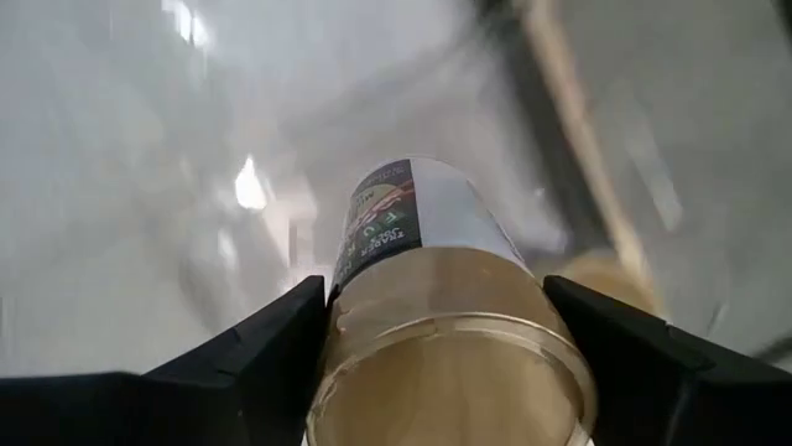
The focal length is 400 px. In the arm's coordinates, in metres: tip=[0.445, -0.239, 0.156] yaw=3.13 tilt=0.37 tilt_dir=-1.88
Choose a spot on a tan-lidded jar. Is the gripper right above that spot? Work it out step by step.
Tan-lidded jar: at (454, 366)
Spot straight below the gripper: (440, 292)
Offset right in the image ≈ -0.005 m (as if seen from straight overhead; perspective puts the point's pixel right of the landing spot)
Offset up in the image ≈ -0.006 m
Image right, in the arm's axes = (cos(yaw), sin(yaw)) = (cos(3.13), sin(3.13)) = (-1.000, 0.012)
Image up, in the arm's axes = (-sin(yaw), cos(yaw)) = (-0.012, -1.000)
Move = offset right * image right + offset up * image up = -0.005 * (-1.000, 0.012) + (-0.006) * (-0.012, -1.000) = (0.005, 0.006) m
New position = tip + move = (0.445, -0.239) + (0.005, 0.006) = (0.450, -0.233) m
Length of the move = sqrt(0.005^2 + 0.006^2) = 0.008 m
Lined up (within 0.02 m)? 0.008 < 0.02, so yes
